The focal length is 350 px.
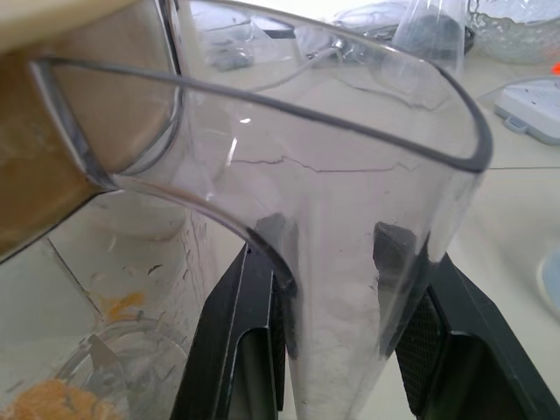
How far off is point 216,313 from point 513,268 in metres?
0.245

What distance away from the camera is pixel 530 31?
1.643ft

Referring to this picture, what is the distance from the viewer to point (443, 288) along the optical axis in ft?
0.221

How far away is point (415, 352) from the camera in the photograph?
68mm

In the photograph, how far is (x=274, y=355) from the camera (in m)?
0.065

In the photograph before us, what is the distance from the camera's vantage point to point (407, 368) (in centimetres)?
7.1

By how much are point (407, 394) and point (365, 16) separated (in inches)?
22.00

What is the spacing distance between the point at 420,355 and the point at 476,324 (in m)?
0.012

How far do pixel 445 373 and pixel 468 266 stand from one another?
19.9 centimetres

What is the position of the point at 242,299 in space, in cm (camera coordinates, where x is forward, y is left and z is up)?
(6.5, 0.7, -1.7)

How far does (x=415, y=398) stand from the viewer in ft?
0.227

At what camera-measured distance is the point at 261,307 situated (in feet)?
0.207

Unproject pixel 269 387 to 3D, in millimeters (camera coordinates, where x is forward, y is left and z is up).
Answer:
(67, 2, -34)

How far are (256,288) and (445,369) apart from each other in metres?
0.037

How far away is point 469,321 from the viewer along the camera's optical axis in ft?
0.200

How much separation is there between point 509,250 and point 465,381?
228mm

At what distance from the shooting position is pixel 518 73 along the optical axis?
1.579ft

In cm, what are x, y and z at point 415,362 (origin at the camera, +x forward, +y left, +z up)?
(6.8, -2.7, -3.0)
